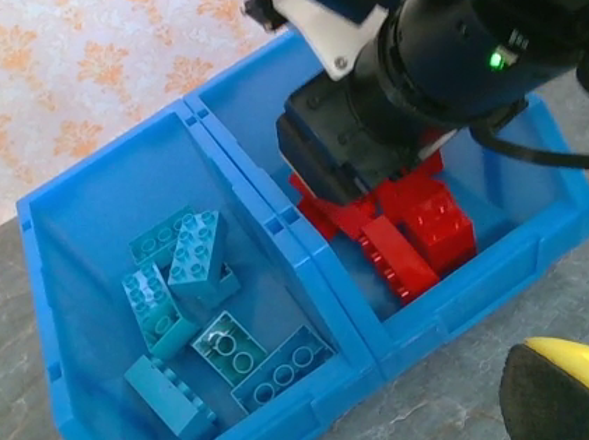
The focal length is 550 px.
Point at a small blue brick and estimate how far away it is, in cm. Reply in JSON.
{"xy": [155, 382], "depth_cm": 35.3}
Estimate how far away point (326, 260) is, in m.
0.284
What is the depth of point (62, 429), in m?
0.267
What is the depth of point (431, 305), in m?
0.298
